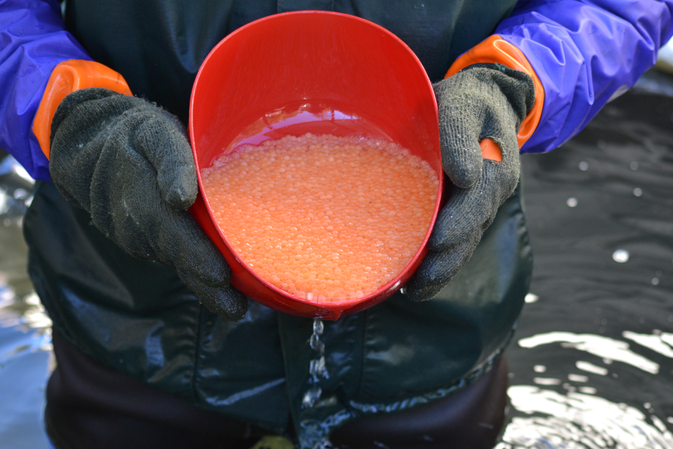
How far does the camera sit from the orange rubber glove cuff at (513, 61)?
It's 71.8 centimeters away.
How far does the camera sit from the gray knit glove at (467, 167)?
It's 61.5 centimeters away.
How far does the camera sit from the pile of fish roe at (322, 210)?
It's 68.0 centimeters away.
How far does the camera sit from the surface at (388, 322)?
It's 77.9 centimeters away.
